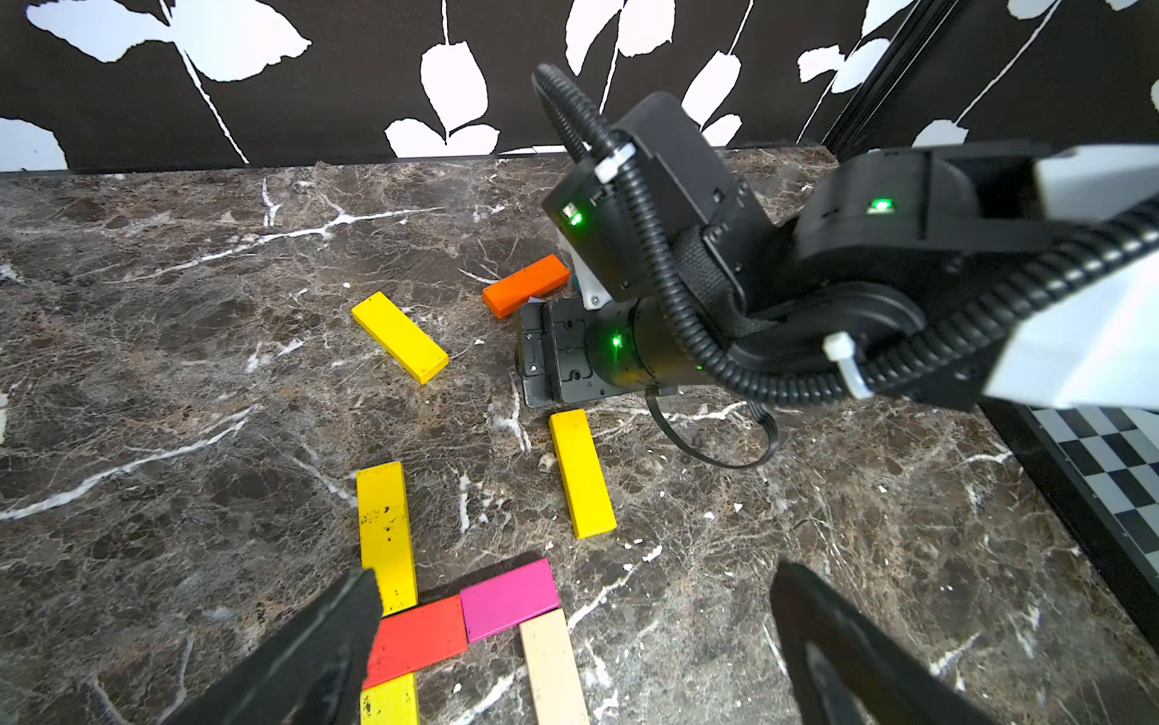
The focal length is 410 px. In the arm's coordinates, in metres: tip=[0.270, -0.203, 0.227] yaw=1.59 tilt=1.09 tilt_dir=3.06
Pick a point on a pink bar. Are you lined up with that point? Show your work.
Pink bar: pixel (509, 595)
Where the gripper would land if it went straight down: (511, 630)
Offset right in the image: about -0.003 m
Offset up in the image: about 0.018 m
Image right, in the arm's axes = (cos(yaw), sin(yaw)) = (cos(1.59), sin(1.59)) = (-0.019, 1.000)
Image up, in the arm's axes = (-sin(yaw), cos(yaw)) = (-1.000, -0.019)
Move = offset right * image right + offset up * image up = -0.003 * (-0.019, 1.000) + 0.018 * (-1.000, -0.019) = (-0.018, -0.003) m
New position = tip + move = (0.270, -0.203) + (-0.018, -0.003) = (0.252, -0.206) m
Length of the move = sqrt((-0.018)^2 + (-0.003)^2) = 0.018 m
Lined up (within 0.02 m)? 0.018 < 0.02, so yes
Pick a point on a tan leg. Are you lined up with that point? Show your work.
Tan leg: pixel (551, 664)
Where the gripper would land if it went straight down: (511, 630)
Offset right in the image: about 0.026 m
Offset up in the image: about -0.016 m
Image right, in the arm's axes = (cos(yaw), sin(yaw)) = (cos(1.59), sin(1.59)) = (-0.019, 1.000)
Image up, in the arm's axes = (-sin(yaw), cos(yaw)) = (-1.000, -0.019)
Move = offset right * image right + offset up * image up = 0.026 * (-0.019, 1.000) + (-0.016) * (-1.000, -0.019) = (0.016, 0.026) m
New position = tip + move = (0.270, -0.203) + (0.016, 0.026) = (0.286, -0.177) m
Length of the move = sqrt(0.016^2 + 0.026^2) = 0.031 m
Lined up (within 0.02 m)? 0.031 >= 0.02, so no
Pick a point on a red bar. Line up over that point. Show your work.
Red bar: pixel (418, 637)
Where the gripper would land if it went straight down: (511, 630)
Offset right in the image: about -0.056 m
Offset up in the image: about -0.004 m
Image right, in the arm's axes = (cos(yaw), sin(yaw)) = (cos(1.59), sin(1.59)) = (-0.019, 1.000)
Image up, in the arm's axes = (-sin(yaw), cos(yaw)) = (-1.000, -0.019)
Move = offset right * image right + offset up * image up = -0.056 * (-0.019, 1.000) + (-0.004) * (-1.000, -0.019) = (0.005, -0.056) m
New position = tip + move = (0.270, -0.203) + (0.005, -0.056) = (0.275, -0.259) m
Length of the move = sqrt(0.005^2 + (-0.056)^2) = 0.056 m
Lined up before the move (within 0.02 m)? 0.056 >= 0.02, so no
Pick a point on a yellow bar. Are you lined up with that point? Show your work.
Yellow bar: pixel (386, 533)
Where the gripper would land if it went straight down: (511, 630)
Offset right in the image: about -0.087 m
Offset up in the image: about 0.051 m
Image right, in the arm's axes = (cos(yaw), sin(yaw)) = (cos(1.59), sin(1.59)) = (-0.019, 1.000)
Image up, in the arm's axes = (-sin(yaw), cos(yaw)) = (-1.000, -0.019)
Move = offset right * image right + offset up * image up = -0.087 * (-0.019, 1.000) + 0.051 * (-1.000, -0.019) = (-0.049, -0.088) m
New position = tip + move = (0.270, -0.203) + (-0.049, -0.088) = (0.221, -0.291) m
Length of the move = sqrt((-0.049)^2 + (-0.088)^2) = 0.101 m
Lined up (within 0.02 m)? 0.101 >= 0.02, so no
